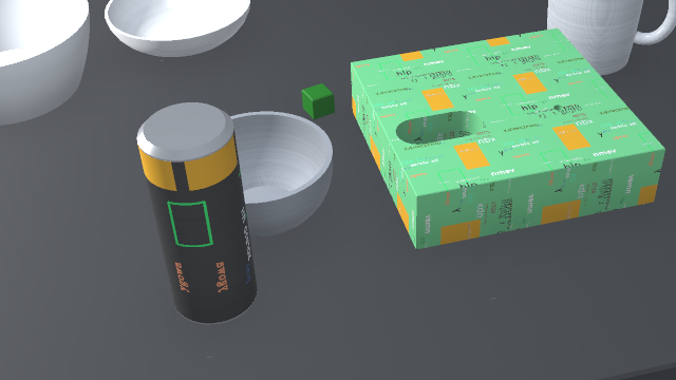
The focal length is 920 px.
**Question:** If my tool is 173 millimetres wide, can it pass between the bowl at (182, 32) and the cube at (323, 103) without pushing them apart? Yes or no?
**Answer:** No

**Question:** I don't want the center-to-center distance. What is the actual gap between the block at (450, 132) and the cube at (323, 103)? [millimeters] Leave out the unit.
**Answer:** 14

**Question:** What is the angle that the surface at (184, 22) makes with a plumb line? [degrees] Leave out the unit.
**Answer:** 90

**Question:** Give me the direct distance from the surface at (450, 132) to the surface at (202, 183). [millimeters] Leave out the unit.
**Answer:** 233

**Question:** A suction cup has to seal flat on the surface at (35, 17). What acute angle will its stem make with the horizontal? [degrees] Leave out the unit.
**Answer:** 19

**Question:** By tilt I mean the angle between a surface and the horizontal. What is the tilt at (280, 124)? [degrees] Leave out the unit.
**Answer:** 88

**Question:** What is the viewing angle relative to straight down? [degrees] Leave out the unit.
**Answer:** 51

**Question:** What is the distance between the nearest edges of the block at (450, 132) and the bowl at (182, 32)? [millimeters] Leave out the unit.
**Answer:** 136

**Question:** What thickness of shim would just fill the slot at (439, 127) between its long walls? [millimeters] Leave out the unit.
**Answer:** 31

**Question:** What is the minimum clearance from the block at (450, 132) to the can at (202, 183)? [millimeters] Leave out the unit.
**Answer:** 109

